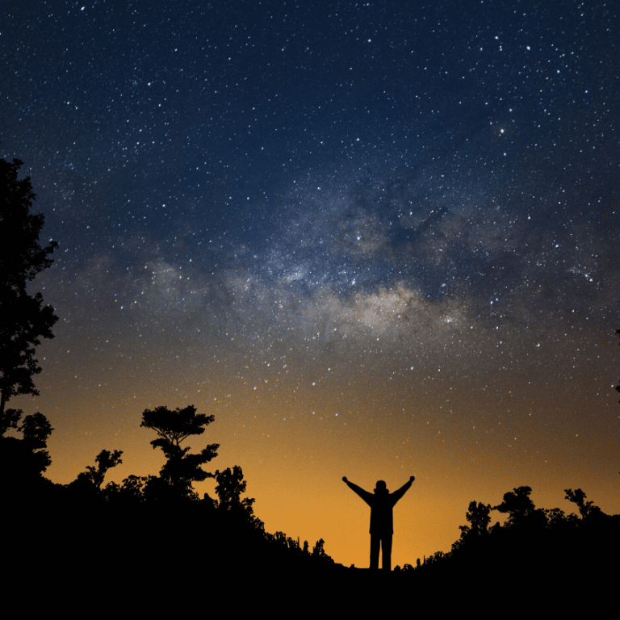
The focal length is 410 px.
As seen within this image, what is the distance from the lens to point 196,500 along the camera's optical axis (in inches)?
1087

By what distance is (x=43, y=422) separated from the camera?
1983 cm

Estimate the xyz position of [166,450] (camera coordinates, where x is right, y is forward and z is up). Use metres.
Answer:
(-10.64, 30.31, -10.46)

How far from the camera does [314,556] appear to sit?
10570 mm

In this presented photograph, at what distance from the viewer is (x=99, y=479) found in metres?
38.8

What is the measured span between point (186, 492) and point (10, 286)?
18.5 m

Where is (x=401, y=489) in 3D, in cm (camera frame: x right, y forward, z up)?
(186, 828, -364)

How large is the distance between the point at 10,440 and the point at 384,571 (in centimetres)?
1513

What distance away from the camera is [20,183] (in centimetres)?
1839

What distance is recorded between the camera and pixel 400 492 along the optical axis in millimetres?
8227

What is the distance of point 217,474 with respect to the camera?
3244cm

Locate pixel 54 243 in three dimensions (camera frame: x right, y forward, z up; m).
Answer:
(-12.03, 19.22, 3.14)

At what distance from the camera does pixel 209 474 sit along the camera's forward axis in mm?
30625

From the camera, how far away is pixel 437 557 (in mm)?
10828
